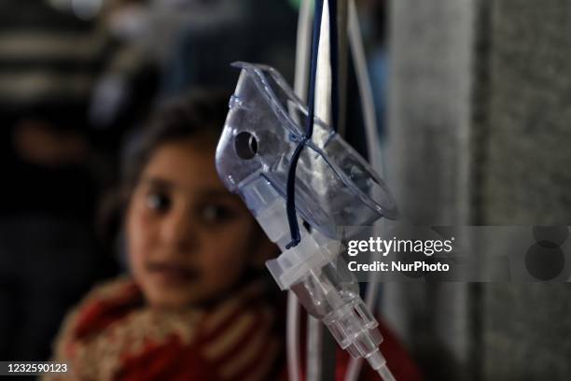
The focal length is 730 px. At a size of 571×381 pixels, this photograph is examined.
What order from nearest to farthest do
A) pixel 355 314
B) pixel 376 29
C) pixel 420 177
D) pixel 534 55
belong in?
pixel 355 314
pixel 534 55
pixel 420 177
pixel 376 29

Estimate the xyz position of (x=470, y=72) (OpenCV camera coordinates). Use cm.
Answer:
(19, -12, 75)

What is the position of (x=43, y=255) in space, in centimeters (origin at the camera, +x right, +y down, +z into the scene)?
(-50, 13, 150)

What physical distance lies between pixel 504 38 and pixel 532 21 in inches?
1.2

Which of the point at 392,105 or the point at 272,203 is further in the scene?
the point at 392,105

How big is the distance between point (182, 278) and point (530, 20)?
47 cm

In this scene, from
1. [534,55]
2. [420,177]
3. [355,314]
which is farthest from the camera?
[420,177]

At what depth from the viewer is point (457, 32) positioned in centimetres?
79

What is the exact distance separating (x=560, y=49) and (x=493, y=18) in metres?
0.07

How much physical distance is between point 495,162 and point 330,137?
0.26m

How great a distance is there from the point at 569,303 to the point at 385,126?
0.61 meters

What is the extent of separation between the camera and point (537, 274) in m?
0.58

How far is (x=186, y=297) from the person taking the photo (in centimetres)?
87

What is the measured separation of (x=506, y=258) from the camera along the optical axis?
0.59m

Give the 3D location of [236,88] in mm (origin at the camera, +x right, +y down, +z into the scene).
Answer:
(-38, -79, 563)

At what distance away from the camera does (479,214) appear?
2.52 feet

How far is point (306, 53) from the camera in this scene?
809 mm

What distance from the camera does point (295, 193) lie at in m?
0.54

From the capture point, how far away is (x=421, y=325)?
0.91 metres

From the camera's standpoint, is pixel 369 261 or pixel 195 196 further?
pixel 195 196

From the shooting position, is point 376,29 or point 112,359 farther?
point 376,29

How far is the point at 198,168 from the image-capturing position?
0.83 meters

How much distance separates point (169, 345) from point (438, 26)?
0.48 meters
